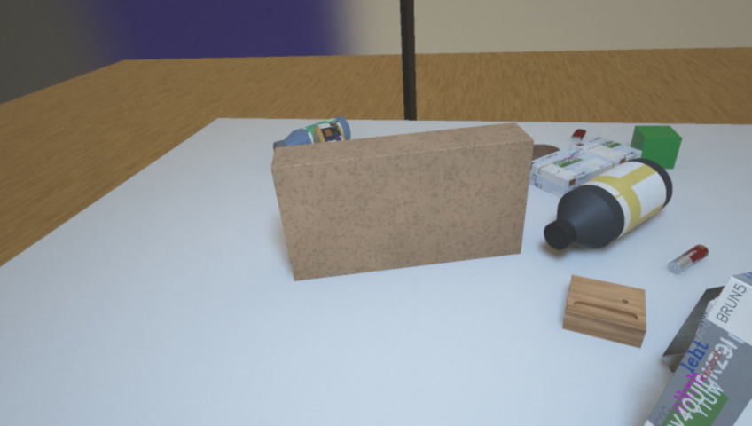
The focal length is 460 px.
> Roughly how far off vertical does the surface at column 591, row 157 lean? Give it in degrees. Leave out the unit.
90
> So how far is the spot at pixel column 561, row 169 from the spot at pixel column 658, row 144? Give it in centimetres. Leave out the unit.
15.6
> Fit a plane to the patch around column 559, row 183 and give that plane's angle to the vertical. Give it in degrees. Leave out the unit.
0
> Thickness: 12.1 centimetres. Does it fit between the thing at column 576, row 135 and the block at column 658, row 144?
No
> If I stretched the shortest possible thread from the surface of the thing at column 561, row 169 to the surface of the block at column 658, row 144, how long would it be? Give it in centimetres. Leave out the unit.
0.5
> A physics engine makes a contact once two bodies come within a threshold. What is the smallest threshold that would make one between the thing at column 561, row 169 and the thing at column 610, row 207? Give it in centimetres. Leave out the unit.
3.0
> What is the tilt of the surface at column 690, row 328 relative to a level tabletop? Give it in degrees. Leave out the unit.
44
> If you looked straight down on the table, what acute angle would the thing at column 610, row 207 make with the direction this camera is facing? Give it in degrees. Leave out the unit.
57
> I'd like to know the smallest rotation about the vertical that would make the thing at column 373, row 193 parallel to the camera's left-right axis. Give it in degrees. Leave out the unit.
6
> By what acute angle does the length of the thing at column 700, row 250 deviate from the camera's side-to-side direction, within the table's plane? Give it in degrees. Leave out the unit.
32
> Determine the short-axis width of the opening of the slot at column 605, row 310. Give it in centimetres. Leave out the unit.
1.2
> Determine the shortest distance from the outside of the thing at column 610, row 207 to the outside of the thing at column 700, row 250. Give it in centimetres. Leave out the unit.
5.1
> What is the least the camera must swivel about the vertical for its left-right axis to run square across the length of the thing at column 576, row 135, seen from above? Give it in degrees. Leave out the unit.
35
